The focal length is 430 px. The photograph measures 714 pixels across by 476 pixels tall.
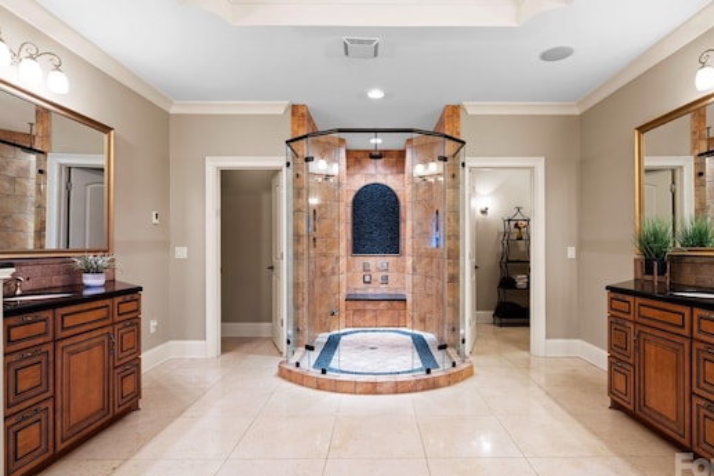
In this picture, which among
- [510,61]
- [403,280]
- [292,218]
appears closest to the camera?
[510,61]

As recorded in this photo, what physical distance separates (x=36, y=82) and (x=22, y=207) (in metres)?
0.82

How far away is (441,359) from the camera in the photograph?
397 centimetres

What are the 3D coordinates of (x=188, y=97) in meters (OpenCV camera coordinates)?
(-1.71, -1.43, 4.46)

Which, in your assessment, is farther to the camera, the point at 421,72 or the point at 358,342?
the point at 358,342

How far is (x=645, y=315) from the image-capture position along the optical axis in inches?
103

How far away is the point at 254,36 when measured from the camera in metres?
3.19

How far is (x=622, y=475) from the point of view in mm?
2141

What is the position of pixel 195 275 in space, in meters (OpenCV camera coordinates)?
(-1.68, 0.39, 4.58)

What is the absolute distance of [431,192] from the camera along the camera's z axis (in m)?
4.29

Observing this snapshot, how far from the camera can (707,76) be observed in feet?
8.64

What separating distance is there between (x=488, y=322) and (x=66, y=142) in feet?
18.1

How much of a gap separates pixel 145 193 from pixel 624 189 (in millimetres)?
4395

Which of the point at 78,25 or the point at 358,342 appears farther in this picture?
the point at 358,342

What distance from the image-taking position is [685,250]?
2.90 meters

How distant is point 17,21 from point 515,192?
585cm

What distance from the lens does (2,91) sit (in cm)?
268

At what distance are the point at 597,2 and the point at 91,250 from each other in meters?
3.98

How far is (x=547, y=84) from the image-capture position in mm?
3978

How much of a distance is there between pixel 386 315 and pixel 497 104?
2.88 m

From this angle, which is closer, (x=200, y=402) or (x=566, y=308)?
(x=200, y=402)

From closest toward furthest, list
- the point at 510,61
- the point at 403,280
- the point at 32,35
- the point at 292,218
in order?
the point at 32,35 → the point at 510,61 → the point at 292,218 → the point at 403,280

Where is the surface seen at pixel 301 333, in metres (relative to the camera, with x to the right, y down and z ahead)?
(-0.52, 0.92, 4.15)
